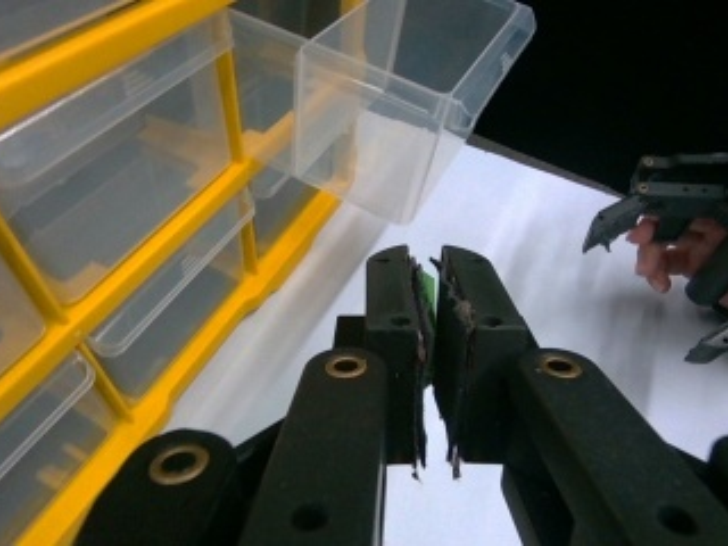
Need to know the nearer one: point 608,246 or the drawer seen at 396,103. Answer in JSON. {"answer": "drawer seen at 396,103"}
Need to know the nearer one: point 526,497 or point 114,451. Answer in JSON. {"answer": "point 526,497"}
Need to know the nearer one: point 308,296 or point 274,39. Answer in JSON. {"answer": "point 274,39"}
